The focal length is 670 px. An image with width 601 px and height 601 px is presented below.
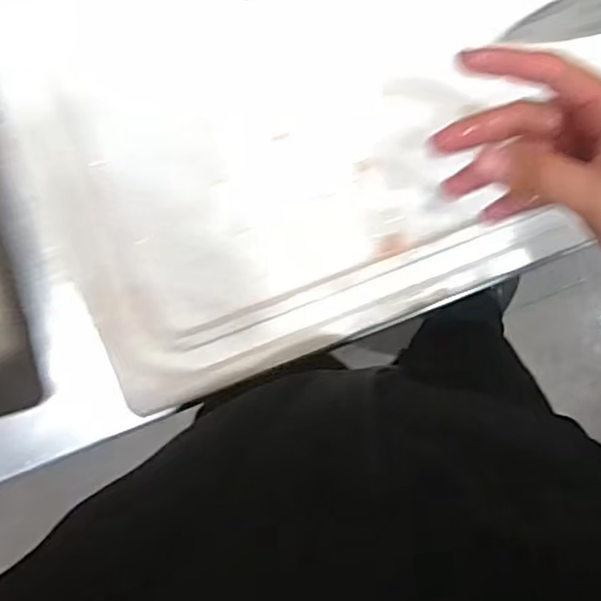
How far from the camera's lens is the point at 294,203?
0.441 meters

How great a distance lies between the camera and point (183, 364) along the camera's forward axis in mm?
447

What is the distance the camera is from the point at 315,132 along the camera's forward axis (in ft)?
1.429

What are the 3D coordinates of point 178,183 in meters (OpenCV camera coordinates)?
(-0.074, -0.077, 0.437)

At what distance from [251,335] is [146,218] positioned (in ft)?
0.324

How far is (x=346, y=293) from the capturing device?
1.473 feet

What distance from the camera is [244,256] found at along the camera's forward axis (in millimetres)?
446

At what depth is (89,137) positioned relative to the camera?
43.2 cm

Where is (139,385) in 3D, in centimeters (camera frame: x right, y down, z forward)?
(-9.4, 4.8, 44.5)

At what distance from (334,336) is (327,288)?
0.032 metres

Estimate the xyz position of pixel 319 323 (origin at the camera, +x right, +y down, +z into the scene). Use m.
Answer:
(0.016, 0.012, 0.451)

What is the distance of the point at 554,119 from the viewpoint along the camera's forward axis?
1.012ft

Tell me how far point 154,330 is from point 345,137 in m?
0.172

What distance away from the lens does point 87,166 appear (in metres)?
0.434

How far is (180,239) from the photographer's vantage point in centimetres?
44.3
